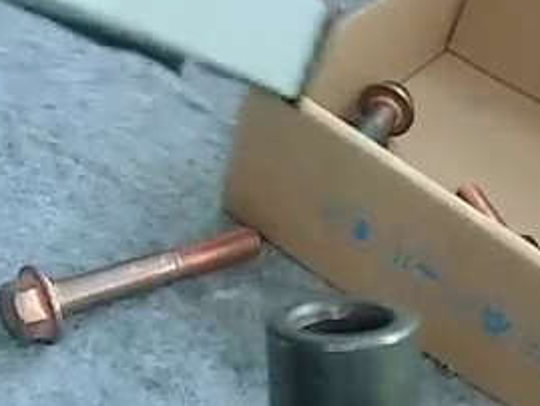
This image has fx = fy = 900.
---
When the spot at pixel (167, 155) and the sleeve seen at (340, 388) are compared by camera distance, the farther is the spot at pixel (167, 155).
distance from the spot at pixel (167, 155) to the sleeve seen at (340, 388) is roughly 208 millimetres
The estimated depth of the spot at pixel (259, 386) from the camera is 242 millimetres.
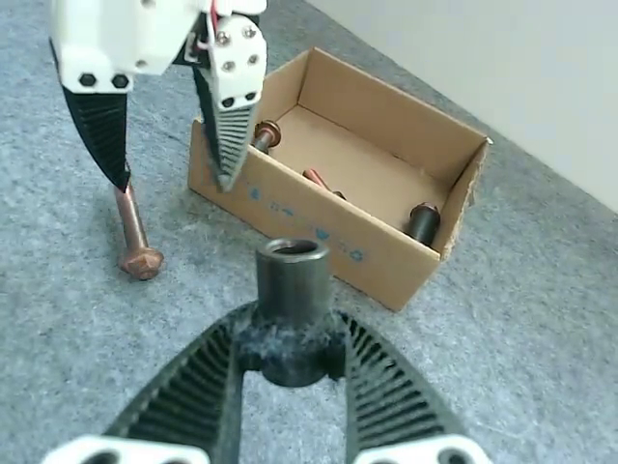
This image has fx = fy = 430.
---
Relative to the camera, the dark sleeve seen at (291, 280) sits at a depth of 102 millimetres.
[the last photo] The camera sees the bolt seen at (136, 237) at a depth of 222 millimetres.
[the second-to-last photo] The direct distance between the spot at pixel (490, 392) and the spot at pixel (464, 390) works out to 8 millimetres.
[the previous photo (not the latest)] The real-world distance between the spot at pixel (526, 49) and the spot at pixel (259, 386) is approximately 187 millimetres.
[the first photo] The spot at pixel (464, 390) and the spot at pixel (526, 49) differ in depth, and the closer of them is the spot at pixel (464, 390).
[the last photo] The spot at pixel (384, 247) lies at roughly 227 millimetres from the camera.
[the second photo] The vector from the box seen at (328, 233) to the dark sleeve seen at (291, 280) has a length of 135 millimetres.
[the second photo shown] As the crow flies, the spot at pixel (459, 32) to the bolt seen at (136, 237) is 385 millimetres.
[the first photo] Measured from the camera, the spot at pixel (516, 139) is 342 millimetres away.
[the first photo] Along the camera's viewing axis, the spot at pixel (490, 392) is 248 millimetres out.
